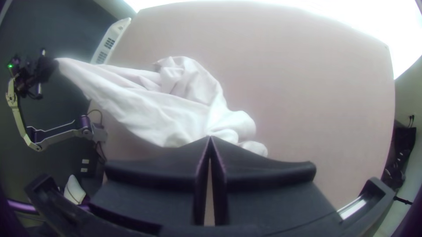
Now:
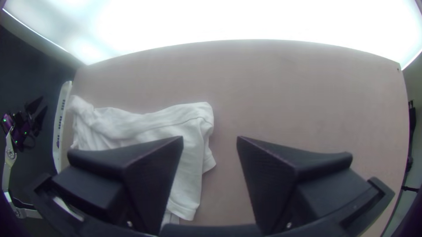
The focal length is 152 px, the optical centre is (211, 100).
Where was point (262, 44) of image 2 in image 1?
[303, 10]
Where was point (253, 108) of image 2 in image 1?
[298, 34]
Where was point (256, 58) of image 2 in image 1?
[300, 15]
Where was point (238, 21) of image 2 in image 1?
out of view
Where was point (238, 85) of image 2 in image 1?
[290, 23]
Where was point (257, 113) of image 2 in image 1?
[300, 36]
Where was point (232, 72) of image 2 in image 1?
[287, 17]
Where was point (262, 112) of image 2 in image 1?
[302, 36]
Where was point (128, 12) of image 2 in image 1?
out of view
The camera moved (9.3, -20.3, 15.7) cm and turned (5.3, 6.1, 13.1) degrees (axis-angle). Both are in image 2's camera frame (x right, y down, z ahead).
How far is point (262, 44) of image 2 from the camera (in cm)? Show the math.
Match in image 1: (303, 10)
Lens distortion: too large to triangulate
Depth ~ 23.0 cm
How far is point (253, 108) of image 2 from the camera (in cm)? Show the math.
Match in image 1: (298, 34)
Lens distortion: too large to triangulate
Depth ~ 21.0 cm
